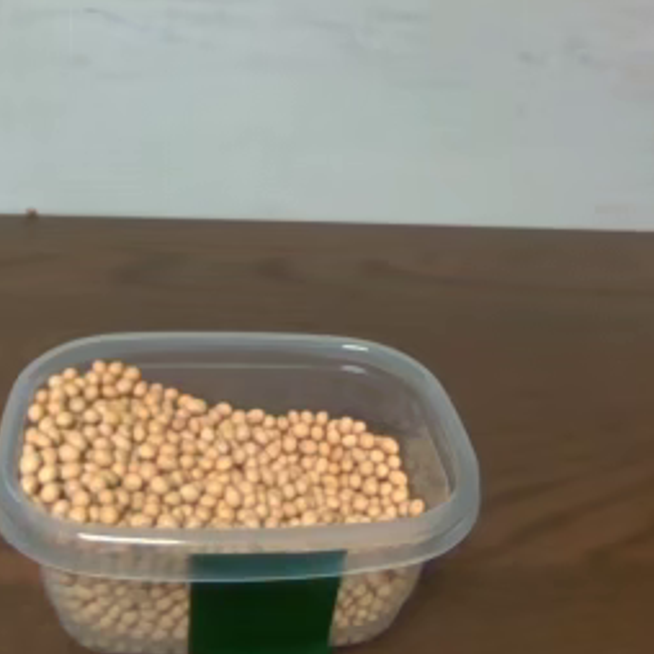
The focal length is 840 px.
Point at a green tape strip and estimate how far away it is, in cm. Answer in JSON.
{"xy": [263, 619], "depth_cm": 26.7}
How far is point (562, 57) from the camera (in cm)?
59.8
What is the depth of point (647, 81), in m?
0.617
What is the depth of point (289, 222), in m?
0.625
